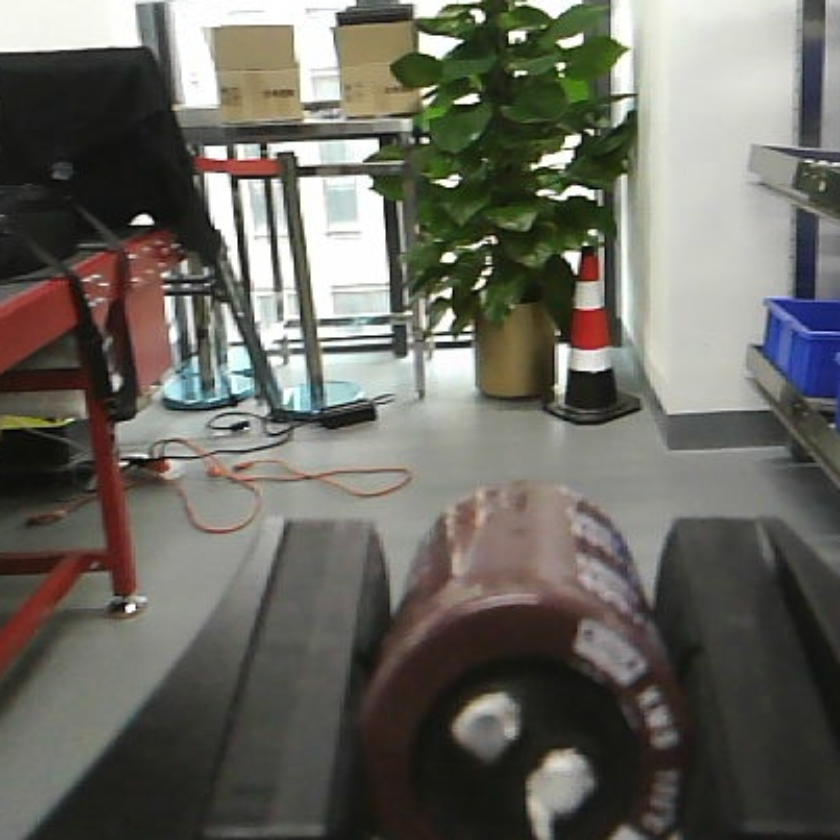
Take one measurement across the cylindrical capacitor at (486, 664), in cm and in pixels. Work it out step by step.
Actual size ≈ 2.5 cm
Endpoints: (376, 664), (668, 664)
Size in pixels = 668 - 376 = 292 px
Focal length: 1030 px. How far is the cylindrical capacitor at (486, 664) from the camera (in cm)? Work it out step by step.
Depth = focal length * actual size / size in pixels = 1030 * 2.5 / 292 = 8.8 cm
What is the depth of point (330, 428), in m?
3.017
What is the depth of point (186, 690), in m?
0.083
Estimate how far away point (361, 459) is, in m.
2.764
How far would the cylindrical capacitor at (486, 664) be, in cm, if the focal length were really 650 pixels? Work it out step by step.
Depth = focal length * actual size / size in pixels = 650 * 2.5 / 292 = 5.6 cm
